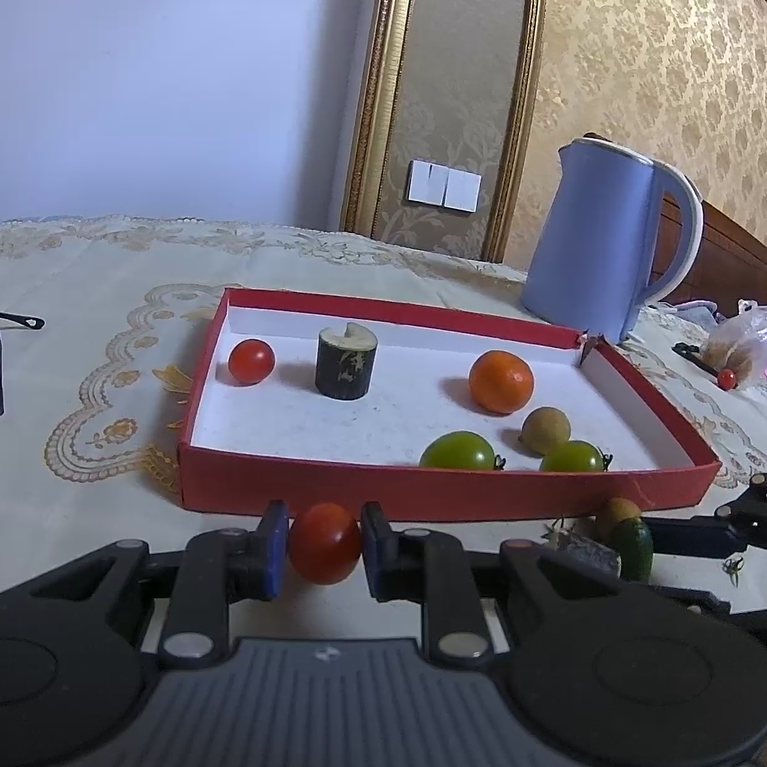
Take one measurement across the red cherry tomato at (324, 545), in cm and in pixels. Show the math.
Physical size ≈ 2.5 cm
Edges: (324, 502), (324, 585)
Apparent size = 585 - 502 = 83 px
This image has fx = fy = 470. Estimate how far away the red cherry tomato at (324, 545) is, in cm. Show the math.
Depth = focal length * physical size / apparent size = 470 * 2.5 / 83 = 14.2 cm
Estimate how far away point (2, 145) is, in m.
0.70
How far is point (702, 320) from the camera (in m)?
1.13
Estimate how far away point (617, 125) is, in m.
0.96
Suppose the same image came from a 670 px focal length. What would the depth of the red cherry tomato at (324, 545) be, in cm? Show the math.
Depth = focal length * physical size / apparent size = 670 * 2.5 / 83 = 20.2 cm
